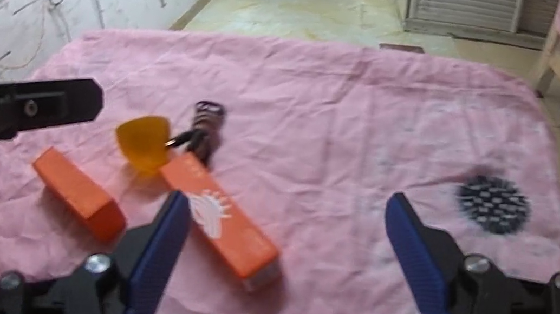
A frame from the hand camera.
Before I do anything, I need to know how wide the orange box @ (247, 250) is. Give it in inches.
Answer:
0.9 in
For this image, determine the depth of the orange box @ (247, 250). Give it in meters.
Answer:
0.151 m
